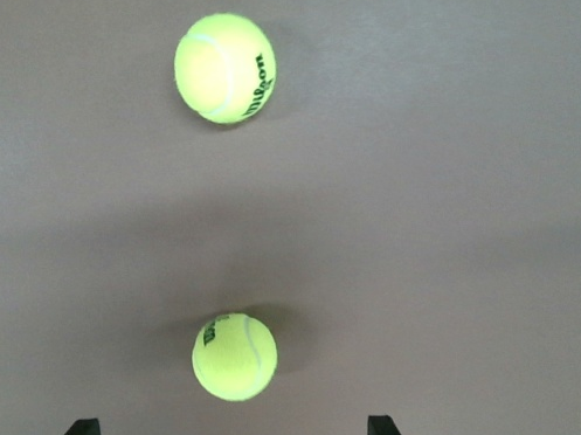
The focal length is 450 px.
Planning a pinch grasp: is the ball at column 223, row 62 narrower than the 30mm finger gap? no
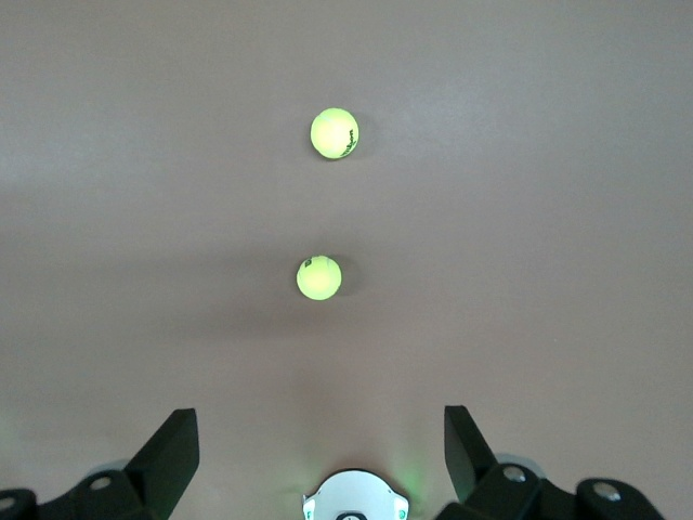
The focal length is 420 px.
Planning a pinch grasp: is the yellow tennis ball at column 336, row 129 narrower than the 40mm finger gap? no
